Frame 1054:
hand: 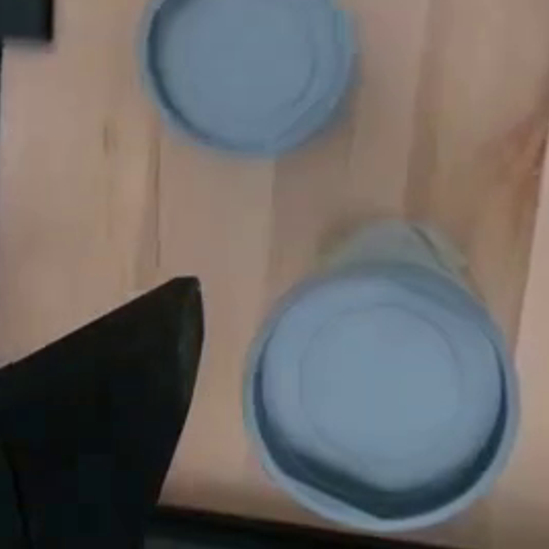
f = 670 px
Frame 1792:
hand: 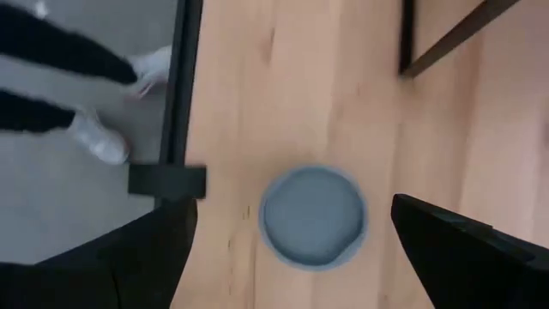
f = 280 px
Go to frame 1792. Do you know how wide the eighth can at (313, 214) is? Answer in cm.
Around 6.4 centimeters.

